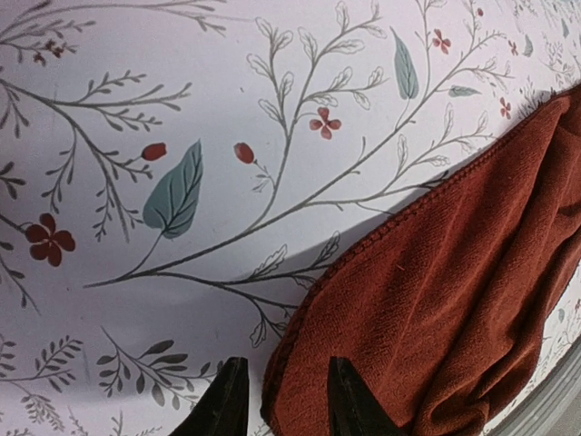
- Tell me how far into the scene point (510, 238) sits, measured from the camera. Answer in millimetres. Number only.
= 143
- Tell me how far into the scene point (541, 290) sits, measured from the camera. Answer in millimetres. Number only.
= 167
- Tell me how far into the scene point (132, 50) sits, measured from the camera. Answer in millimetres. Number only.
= 88
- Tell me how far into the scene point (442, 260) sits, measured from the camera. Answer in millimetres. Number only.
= 130
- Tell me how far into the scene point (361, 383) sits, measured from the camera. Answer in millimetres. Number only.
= 73
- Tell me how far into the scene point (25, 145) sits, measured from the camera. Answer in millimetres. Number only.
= 79
